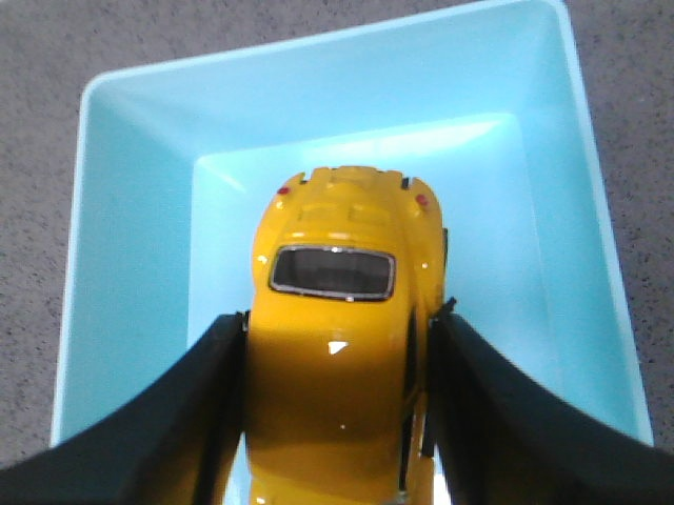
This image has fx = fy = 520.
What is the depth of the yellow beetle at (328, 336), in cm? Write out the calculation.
Physical span ≈ 3.8 cm
Edge pixels: (249, 332), (426, 342)
Apparent span = √((426 − 249)² + (342 − 332)²) = 177 px
Distance from the camera = focal length × physical span / apparent span = 520 × 3.8 / 177 = 11.2 cm
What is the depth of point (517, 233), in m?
0.304
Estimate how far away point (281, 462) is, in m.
0.104
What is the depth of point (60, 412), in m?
0.228
